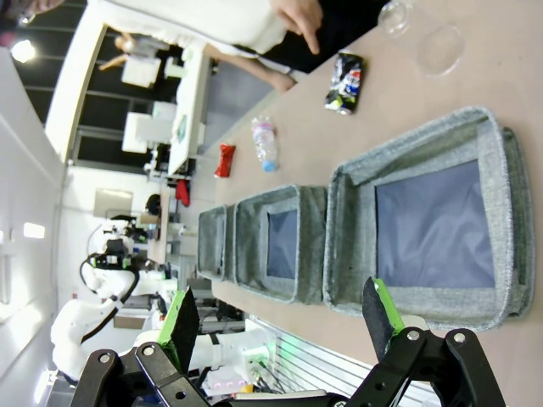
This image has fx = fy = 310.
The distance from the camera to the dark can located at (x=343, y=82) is 52 cm.
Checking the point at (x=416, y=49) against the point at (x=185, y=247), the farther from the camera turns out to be the point at (x=185, y=247).
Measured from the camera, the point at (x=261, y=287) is 76 cm away.
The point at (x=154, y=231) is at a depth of 257 cm.
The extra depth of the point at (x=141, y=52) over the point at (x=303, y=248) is 376 cm.
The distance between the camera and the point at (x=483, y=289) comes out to 29 cm.
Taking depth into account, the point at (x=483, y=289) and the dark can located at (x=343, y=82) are 41 cm apart.
